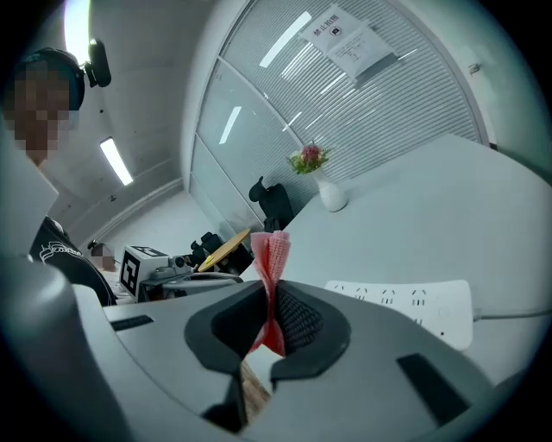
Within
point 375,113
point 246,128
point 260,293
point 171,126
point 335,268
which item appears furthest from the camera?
point 171,126

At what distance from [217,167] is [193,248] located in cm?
265.8

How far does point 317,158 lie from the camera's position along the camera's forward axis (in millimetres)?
474

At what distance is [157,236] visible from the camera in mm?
2915

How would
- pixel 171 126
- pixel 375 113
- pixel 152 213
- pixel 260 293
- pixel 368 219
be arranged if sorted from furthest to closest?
pixel 152 213
pixel 171 126
pixel 375 113
pixel 368 219
pixel 260 293

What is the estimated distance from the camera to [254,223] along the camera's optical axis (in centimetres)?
200.2

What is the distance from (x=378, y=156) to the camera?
625 mm

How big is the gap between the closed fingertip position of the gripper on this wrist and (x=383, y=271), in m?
0.235

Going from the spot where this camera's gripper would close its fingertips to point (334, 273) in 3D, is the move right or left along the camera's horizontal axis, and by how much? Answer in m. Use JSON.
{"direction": "right", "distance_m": 0.150}

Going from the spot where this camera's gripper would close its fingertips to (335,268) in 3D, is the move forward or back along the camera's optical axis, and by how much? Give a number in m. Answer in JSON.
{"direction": "forward", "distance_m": 0.181}

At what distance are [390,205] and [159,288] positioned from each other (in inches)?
22.02

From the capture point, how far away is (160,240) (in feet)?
9.662

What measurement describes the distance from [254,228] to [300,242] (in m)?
1.624

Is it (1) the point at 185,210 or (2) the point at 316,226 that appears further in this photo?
(1) the point at 185,210

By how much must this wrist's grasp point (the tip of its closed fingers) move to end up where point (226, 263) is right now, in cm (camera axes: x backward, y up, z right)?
(-277.4, -101.9, -110.6)

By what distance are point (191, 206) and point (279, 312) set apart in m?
4.196

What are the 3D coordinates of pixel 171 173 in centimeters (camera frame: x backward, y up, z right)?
(-313.5, 129.4, -299.7)

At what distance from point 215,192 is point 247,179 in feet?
3.453

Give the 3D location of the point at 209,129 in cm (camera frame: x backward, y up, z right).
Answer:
(-140.0, 115.8, -83.8)

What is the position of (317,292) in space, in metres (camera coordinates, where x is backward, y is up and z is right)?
(-0.085, -0.054, 0.032)

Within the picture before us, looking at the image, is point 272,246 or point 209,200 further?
point 209,200

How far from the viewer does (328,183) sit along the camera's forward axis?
0.521 metres

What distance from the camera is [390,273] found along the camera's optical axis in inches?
7.06

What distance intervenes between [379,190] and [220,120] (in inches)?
64.21

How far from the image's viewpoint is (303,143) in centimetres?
89.2

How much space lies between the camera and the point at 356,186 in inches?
24.43

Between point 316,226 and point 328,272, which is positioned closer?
point 328,272
